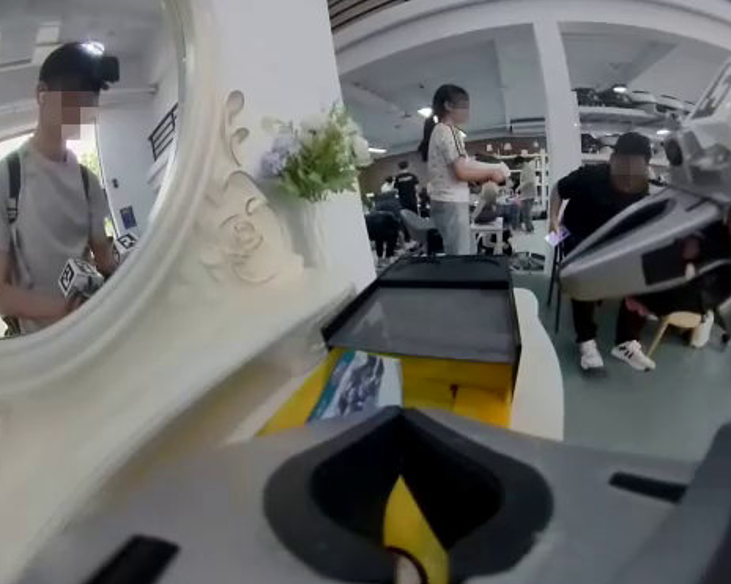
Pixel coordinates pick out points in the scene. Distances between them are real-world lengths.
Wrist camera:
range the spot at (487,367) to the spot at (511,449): 153 millimeters
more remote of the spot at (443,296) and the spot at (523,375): The spot at (443,296)
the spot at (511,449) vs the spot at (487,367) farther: The spot at (487,367)
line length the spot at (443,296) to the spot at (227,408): 320 millimeters
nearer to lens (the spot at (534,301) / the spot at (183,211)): The spot at (183,211)
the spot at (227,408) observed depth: 279 millimeters
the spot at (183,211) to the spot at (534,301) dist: 541 millimeters
